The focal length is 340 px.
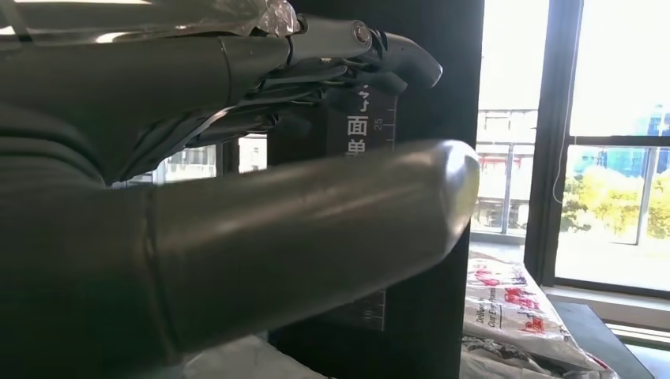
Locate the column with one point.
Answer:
[427,103]

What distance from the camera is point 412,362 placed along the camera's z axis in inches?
10.35
